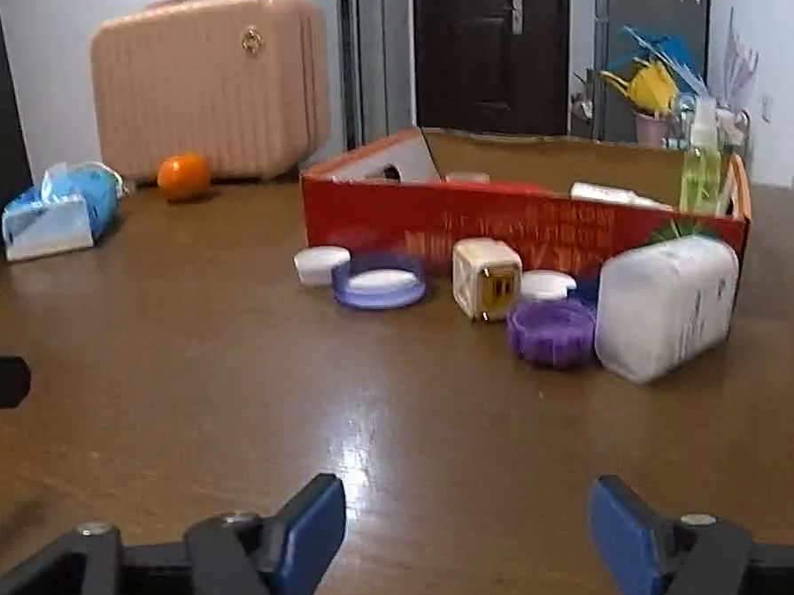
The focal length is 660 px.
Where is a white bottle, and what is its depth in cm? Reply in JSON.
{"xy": [667, 299], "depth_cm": 32.8}
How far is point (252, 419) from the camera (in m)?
0.319
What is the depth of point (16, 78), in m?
2.922
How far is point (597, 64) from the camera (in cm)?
305.6
